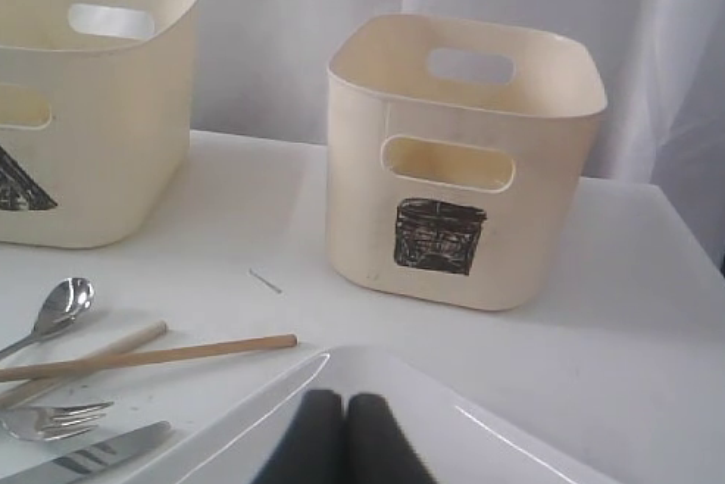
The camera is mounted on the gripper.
What's the lateral misalignment of the wooden chopstick at pixel (86, 365) relative to the jaws? In cm, please. -> left by 13.9
Would the hand remain short of the wooden stick at pixel (16, 394) following a 46 centimetres forward move along its axis? -> Nope.
The wooden chopstick at pixel (86, 365) — how far ahead of the fingertips along the approach axis? In cm, please. Digits only. -> 25.4
How far should the hand move laterally to line up with the wooden stick at pixel (16, 394)? In cm, please. -> left by 16.9
